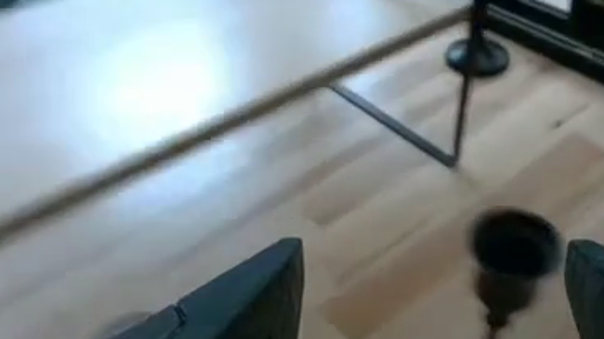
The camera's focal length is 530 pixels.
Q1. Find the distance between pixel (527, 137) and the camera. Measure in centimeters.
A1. 46.0 cm

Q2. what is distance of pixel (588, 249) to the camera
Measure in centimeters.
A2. 9.0 cm

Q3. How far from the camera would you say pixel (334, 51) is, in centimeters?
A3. 31.5 cm

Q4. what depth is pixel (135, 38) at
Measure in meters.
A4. 0.343 m

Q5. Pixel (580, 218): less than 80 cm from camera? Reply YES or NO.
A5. YES

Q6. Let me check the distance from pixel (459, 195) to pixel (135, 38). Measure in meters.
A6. 0.259 m

